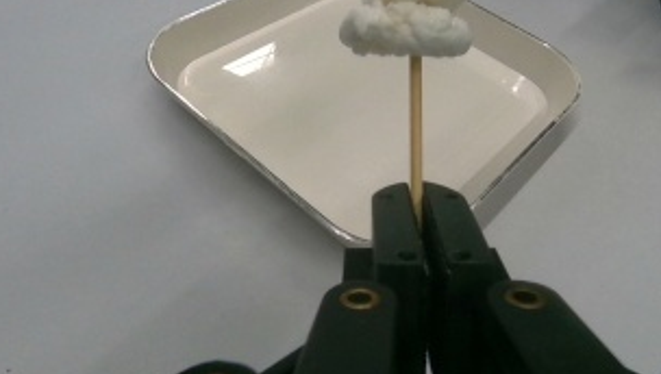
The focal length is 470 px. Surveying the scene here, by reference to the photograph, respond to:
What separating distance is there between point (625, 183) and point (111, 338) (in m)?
0.20

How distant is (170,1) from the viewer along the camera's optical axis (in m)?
0.26

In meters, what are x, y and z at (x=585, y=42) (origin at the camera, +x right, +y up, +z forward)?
(0.146, 0.083, 0.260)

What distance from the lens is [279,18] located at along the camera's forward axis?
0.808ft

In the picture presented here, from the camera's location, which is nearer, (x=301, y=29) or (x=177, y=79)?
(x=177, y=79)

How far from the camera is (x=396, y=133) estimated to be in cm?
20.1

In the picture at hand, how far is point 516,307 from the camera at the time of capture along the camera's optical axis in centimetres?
6.6

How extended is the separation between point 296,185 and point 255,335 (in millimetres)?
59

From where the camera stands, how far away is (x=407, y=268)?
3.04 inches

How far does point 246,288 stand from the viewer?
157mm

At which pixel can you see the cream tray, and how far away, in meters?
(231, 27), 0.230 meters

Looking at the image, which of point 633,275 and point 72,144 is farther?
point 72,144

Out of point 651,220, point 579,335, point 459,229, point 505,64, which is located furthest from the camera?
point 505,64

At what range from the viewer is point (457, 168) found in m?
0.19

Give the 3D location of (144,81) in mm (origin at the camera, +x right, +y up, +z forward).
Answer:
(-82, 47, 216)

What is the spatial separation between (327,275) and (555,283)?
0.08 meters

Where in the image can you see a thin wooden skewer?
[416,125]

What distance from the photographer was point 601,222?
0.592 feet

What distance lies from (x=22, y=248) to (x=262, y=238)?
7.7cm
